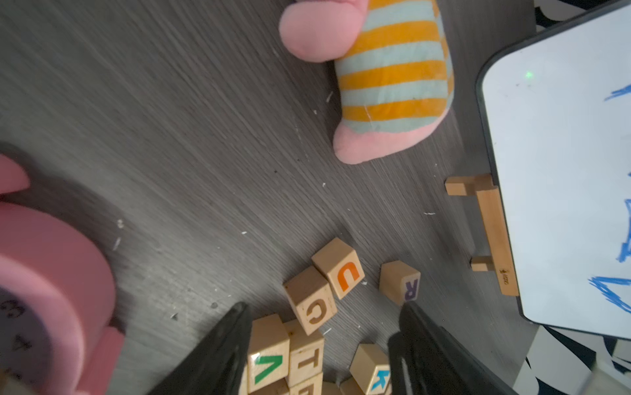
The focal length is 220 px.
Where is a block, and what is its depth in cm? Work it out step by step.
Location: (336, 259)
Edge pixels: (326, 277), (357, 254)
Size in the image = √((357 - 326)² + (277 - 254)²) = 39 px
Actual size ≈ 3.0 cm
Depth = focal length · actual size / size in the image = 220 · 3.0 / 39 = 16.9 cm
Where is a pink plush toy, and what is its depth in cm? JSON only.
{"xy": [384, 41], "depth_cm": 11.8}
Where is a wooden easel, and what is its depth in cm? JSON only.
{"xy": [476, 185], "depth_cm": 24.0}
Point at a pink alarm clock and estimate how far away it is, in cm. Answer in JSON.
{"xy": [60, 344], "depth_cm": 9.1}
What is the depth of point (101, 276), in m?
0.114
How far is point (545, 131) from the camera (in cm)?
19.5
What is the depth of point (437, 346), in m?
0.066
